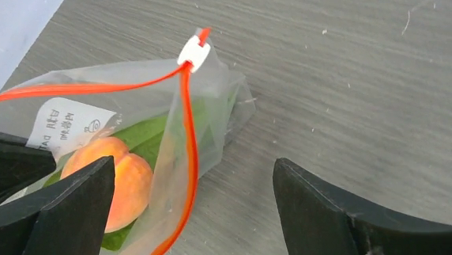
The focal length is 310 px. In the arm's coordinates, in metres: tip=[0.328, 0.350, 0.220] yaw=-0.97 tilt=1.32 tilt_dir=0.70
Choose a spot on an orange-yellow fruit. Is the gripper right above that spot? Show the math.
Orange-yellow fruit: at (133, 171)
Where the gripper would land: (264, 219)
Error right in the image ≈ -0.072 m
Error up in the image ≈ 0.022 m
Image right, in the arm's axes = (cos(yaw), sin(yaw)) = (cos(-0.97), sin(-0.97)) = (0.565, -0.825)
Image up, in the arm's axes = (-sin(yaw), cos(yaw)) = (0.825, 0.565)
Move = error right × image right + error up × image up = -0.072 × (0.565, -0.825) + 0.022 × (0.825, 0.565) = (-0.023, 0.072) m
New position = tip + move = (0.328, 0.350) + (-0.023, 0.072) = (0.305, 0.422) m
Length of the move = √((-0.023)² + 0.072²) = 0.076 m
Lined up (within 0.02 m)? 0.076 ≥ 0.02, so no
